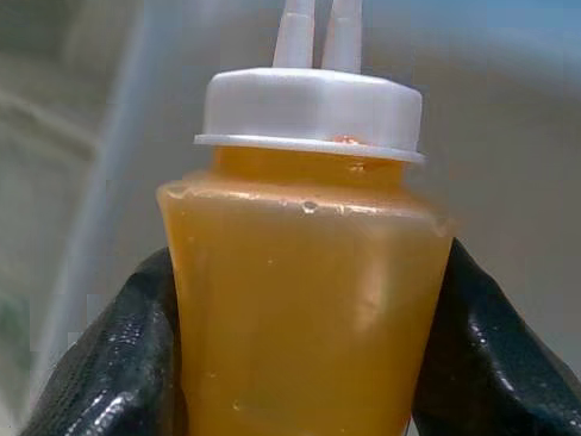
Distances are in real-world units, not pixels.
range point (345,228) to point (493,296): 0.025 meters.
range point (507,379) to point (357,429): 0.023 meters.
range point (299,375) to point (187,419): 0.019 meters.
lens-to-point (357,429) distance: 0.071 meters.
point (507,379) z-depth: 0.060 meters.
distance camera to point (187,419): 0.071 meters.
